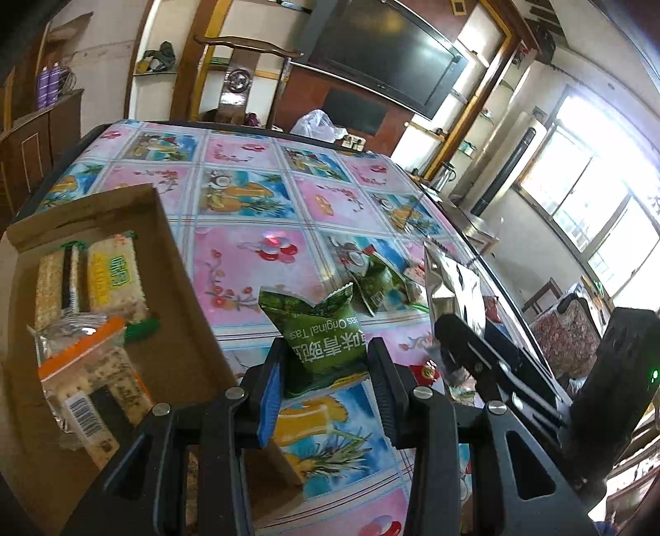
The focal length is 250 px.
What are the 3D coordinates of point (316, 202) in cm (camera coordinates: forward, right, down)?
(36.7, -1.8, -11.2)

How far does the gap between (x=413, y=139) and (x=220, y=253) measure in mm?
2218

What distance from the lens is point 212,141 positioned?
39.8 cm

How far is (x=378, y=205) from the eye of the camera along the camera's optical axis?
446 millimetres

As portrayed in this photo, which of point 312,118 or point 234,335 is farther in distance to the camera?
point 312,118

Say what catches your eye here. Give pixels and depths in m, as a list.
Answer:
- green snack packet (320, 330): 0.107 m

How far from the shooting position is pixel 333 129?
4.213 feet

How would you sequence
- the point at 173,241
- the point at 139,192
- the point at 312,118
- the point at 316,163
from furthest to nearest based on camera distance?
1. the point at 312,118
2. the point at 316,163
3. the point at 139,192
4. the point at 173,241

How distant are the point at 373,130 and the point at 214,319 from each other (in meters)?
1.925

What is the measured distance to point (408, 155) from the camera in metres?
2.025

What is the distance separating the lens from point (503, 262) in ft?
8.350

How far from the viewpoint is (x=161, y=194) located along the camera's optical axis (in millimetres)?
257

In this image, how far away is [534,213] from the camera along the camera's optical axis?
215.6 cm

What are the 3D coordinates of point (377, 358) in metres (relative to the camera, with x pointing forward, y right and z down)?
(0.098, 0.020, 0.033)

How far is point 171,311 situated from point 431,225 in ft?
1.492

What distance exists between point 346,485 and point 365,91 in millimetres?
1887

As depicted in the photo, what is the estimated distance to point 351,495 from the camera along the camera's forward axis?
0.436 ft

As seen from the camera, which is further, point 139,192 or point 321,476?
point 139,192
